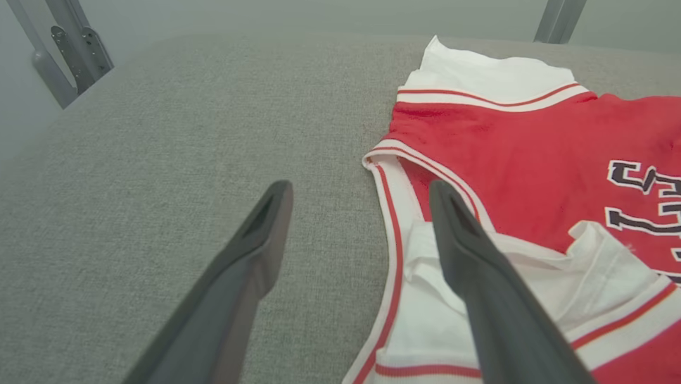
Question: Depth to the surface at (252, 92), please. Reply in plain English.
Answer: 30.8 cm.

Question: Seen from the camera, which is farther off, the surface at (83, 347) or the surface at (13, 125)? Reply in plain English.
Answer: The surface at (13, 125) is more distant.

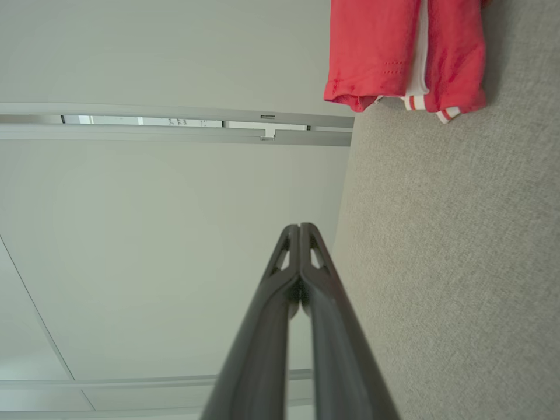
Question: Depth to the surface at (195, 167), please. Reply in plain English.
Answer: 74.4 cm.

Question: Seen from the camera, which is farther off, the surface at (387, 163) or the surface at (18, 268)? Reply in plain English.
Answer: The surface at (18, 268) is more distant.

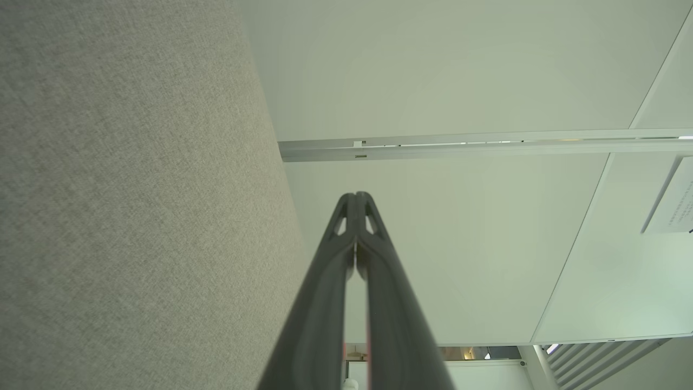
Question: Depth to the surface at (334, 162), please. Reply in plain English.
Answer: 75.0 cm.

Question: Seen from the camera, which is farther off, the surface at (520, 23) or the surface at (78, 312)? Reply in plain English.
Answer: The surface at (520, 23) is more distant.

